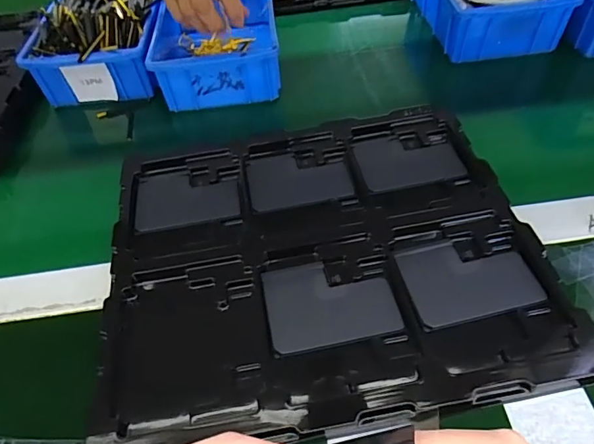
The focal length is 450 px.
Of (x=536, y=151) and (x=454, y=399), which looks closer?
(x=454, y=399)

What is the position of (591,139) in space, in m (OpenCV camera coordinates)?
(0.396, -0.111, 0.611)

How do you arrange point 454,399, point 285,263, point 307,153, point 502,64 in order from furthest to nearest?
point 502,64, point 307,153, point 285,263, point 454,399

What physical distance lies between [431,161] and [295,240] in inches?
6.06

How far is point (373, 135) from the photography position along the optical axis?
0.443 metres

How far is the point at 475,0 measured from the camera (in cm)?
52.2

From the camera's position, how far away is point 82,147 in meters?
0.595

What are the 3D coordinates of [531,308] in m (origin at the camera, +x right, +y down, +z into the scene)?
(0.161, 0.059, 0.312)

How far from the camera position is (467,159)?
1.356 ft

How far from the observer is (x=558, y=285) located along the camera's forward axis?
0.318 meters

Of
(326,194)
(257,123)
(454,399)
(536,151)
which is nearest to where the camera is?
(454,399)

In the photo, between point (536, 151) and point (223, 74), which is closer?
point (223, 74)

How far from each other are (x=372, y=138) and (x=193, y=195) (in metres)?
0.179

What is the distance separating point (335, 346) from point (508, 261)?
145 millimetres

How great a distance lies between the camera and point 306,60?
0.555 m

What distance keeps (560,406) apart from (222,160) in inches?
13.04

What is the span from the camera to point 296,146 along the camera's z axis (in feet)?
1.456

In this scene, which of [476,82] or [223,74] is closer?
[223,74]

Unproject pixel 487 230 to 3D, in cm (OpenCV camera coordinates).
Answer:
(14.9, 0.7, 35.3)

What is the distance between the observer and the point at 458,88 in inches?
22.77

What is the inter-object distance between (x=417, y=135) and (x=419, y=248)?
0.138m

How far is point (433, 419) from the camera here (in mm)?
267

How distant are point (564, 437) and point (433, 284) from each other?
11.8 cm
